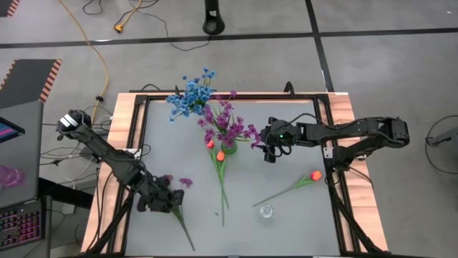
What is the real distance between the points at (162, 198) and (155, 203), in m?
0.02
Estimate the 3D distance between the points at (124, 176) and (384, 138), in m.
0.79
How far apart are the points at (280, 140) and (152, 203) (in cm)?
49.1
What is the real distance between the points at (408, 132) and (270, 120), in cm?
44.4
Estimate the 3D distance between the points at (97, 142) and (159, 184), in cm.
24.4
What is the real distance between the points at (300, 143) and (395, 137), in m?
0.27
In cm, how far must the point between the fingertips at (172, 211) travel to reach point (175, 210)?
2.6
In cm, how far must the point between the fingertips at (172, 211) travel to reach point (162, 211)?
4.4
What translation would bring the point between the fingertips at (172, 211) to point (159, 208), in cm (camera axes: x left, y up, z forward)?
3.8, 2.2, -3.9
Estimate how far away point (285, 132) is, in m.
0.77
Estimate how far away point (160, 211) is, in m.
0.83
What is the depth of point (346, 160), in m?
0.88
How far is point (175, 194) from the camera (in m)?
0.79
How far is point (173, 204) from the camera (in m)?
0.78
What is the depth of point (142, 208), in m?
0.82
